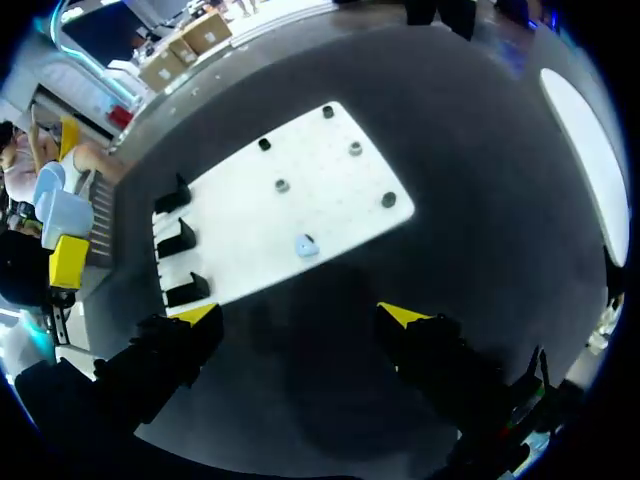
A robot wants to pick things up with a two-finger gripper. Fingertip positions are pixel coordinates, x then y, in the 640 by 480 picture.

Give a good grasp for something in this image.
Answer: [[175, 231], [182, 264]]

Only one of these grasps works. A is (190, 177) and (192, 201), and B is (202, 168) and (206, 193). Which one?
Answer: A

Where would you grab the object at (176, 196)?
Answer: [[160, 219], [198, 181]]

